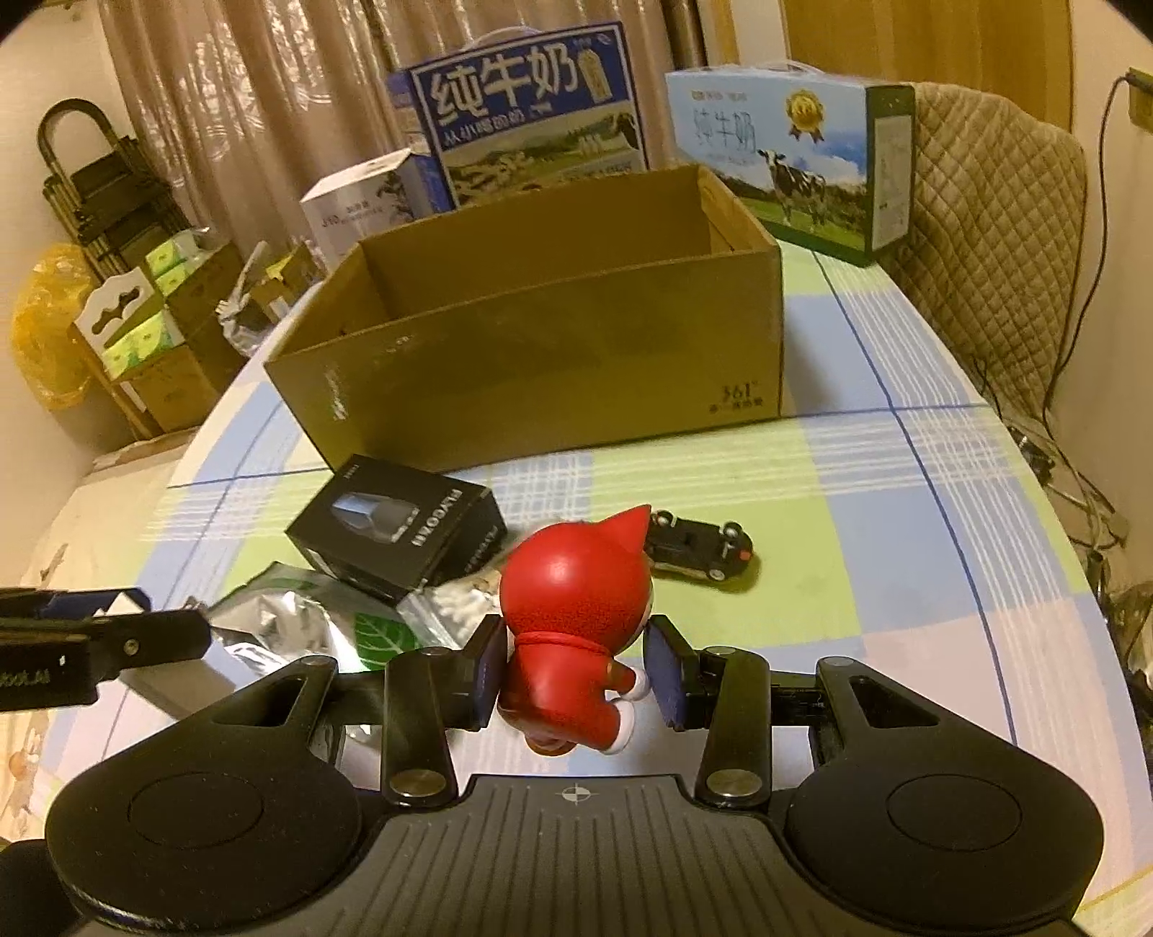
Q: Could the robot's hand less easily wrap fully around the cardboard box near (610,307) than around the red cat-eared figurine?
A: yes
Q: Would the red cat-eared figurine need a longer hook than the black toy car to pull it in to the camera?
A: no
